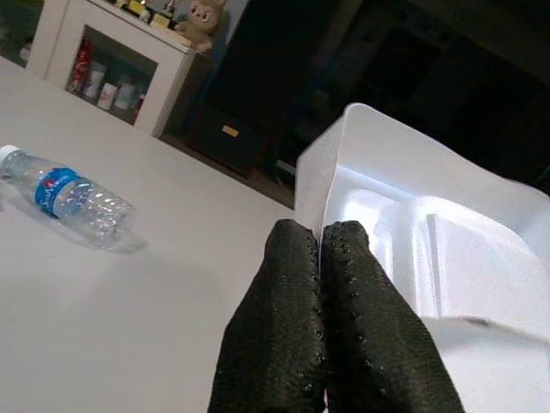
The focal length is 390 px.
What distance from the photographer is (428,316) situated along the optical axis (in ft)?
0.370

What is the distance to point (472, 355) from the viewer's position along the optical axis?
4.71 inches

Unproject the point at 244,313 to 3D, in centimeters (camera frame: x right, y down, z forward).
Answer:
(-0.5, 1.8, 6.6)

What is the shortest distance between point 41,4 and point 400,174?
1.338 meters

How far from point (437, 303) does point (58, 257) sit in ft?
1.110

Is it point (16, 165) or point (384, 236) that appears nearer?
point (384, 236)

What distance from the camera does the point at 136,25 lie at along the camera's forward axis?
43.64 inches

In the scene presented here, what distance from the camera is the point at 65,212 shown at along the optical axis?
0.388 metres

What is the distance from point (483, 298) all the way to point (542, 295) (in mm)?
33

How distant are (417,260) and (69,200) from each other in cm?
36.5

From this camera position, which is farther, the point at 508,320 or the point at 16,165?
the point at 16,165

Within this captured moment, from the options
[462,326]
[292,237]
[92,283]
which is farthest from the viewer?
[92,283]

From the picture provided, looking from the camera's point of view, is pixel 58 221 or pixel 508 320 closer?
pixel 508 320

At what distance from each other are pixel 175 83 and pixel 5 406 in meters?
1.065

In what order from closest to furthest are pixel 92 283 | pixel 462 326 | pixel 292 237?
pixel 292 237 → pixel 462 326 → pixel 92 283

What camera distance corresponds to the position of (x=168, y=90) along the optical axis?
115.4cm

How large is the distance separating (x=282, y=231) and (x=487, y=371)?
8.8 centimetres

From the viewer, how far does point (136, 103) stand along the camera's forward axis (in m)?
1.236

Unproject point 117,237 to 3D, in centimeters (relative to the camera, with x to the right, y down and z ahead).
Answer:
(-16.7, 3.2, 41.4)

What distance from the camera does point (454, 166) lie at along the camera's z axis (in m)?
0.150

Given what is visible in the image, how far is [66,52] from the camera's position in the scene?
1151mm

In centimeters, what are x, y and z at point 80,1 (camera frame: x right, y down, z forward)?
(-55.1, -58.1, 110.1)

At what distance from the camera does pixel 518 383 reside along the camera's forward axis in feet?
0.408
